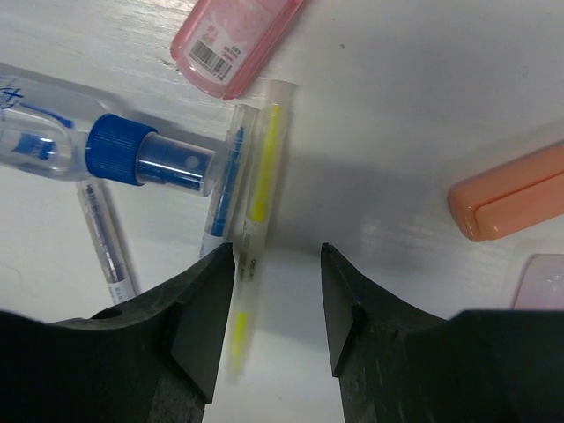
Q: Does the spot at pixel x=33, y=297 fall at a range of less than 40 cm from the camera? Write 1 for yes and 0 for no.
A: 1
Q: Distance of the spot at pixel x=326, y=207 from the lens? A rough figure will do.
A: 14 cm
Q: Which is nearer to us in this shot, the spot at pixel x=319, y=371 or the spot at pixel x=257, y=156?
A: the spot at pixel x=257, y=156
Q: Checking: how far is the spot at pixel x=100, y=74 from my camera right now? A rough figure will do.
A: 13 cm
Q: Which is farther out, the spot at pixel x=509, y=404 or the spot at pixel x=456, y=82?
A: the spot at pixel x=456, y=82
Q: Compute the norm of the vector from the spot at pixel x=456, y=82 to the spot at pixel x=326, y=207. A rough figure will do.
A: 7 cm
